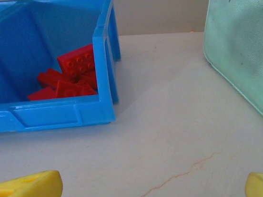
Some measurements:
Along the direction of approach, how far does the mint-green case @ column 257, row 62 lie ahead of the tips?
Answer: Only counting the approach direction, the mint-green case @ column 257, row 62 is forward of the fingertip plane by 17.7 centimeters.
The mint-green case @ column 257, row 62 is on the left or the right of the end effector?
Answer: To bring the tool in line with the mint-green case @ column 257, row 62, nudge it right.
